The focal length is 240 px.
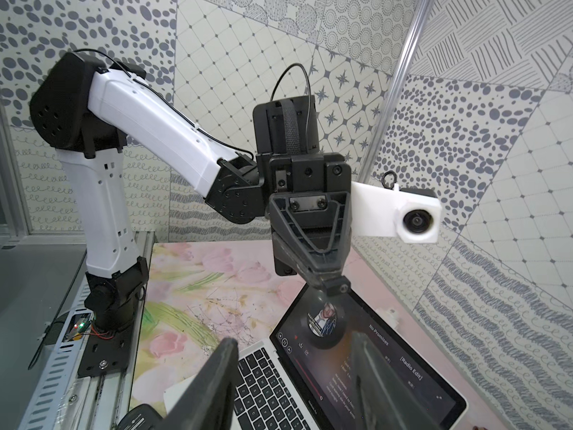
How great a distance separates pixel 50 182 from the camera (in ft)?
2.000

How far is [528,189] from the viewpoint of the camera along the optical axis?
1.653 ft

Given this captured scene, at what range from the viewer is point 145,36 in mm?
534

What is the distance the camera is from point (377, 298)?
0.726 meters

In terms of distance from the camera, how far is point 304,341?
1.609 feet

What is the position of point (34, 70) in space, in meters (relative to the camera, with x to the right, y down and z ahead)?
(-0.523, -0.279, 0.504)

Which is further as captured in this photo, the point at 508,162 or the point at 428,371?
the point at 508,162

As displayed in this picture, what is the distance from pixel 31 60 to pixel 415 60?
97.9 cm

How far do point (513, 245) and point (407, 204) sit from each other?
53.4cm

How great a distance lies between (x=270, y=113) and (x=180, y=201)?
57.6 centimetres

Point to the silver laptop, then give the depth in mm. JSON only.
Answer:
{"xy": [270, 375], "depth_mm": 479}

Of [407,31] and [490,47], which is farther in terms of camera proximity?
[407,31]

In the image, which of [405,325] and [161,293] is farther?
[405,325]

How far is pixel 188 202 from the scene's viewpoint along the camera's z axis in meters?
0.756

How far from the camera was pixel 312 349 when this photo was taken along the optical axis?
1.561ft

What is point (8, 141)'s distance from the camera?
1.775ft

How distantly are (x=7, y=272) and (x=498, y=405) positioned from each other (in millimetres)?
1121

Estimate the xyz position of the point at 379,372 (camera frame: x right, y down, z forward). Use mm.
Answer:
(26, 42, 68)

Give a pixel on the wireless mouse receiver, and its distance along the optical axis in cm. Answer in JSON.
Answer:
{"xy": [338, 288], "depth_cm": 12.5}
